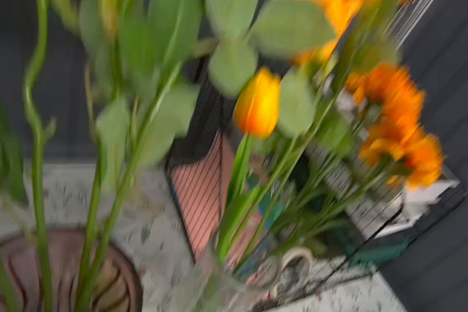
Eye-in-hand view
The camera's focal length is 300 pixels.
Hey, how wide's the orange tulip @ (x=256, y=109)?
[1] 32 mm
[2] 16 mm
[1]

